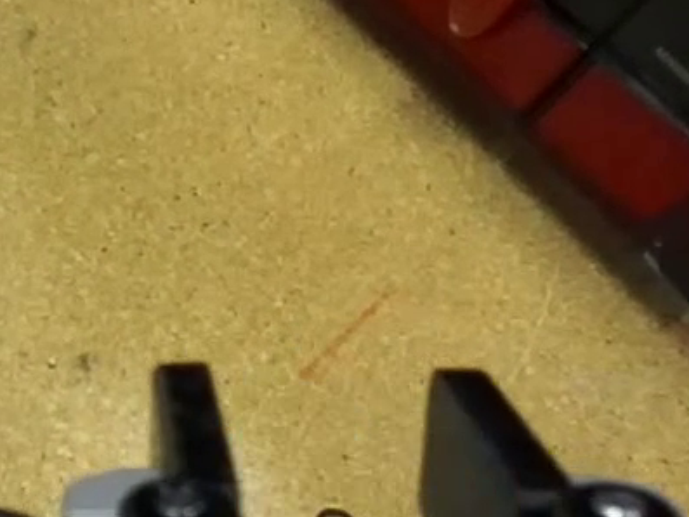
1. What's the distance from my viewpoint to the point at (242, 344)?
Roughly 40.4 cm from the viewpoint.
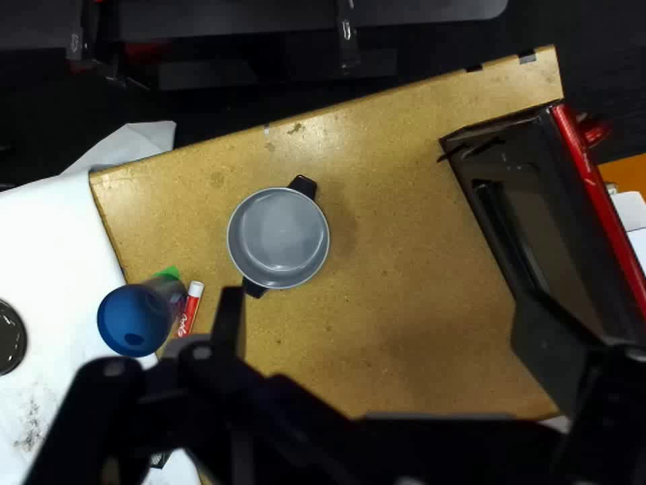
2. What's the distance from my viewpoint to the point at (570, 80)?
Roughly 131.8 cm from the viewpoint.
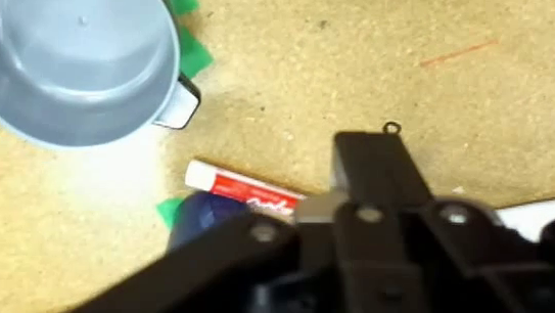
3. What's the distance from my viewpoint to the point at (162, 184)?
Roughly 53.0 cm from the viewpoint.
